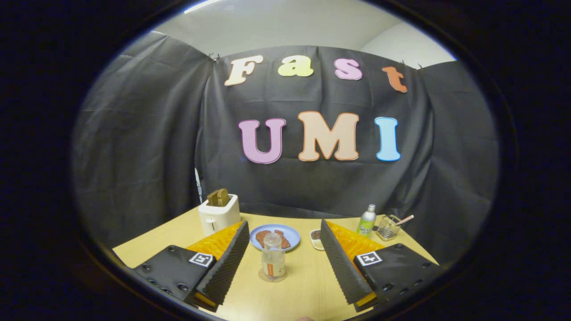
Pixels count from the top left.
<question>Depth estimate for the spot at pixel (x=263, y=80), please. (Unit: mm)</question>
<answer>784 millimetres</answer>
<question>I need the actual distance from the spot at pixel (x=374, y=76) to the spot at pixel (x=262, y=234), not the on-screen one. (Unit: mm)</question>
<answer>1183 millimetres</answer>
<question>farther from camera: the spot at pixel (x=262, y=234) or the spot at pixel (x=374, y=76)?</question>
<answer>the spot at pixel (x=374, y=76)</answer>
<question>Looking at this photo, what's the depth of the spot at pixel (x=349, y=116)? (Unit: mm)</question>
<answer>711 millimetres</answer>
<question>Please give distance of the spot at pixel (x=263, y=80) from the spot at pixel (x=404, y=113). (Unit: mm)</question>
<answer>937 millimetres</answer>
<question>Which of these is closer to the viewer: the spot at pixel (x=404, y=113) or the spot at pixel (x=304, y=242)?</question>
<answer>the spot at pixel (x=304, y=242)</answer>
